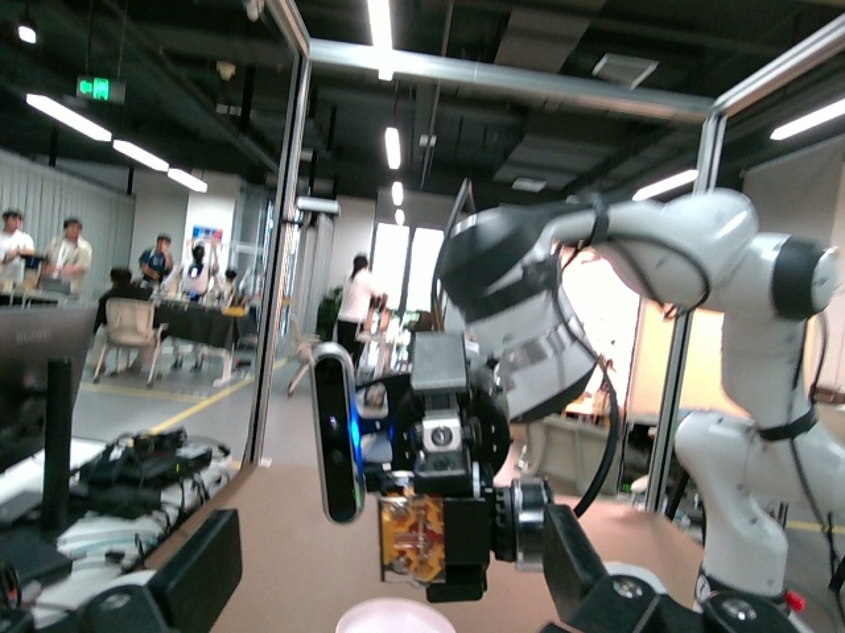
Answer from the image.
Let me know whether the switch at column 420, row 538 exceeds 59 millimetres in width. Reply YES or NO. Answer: NO
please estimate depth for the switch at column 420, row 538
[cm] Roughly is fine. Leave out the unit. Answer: 23
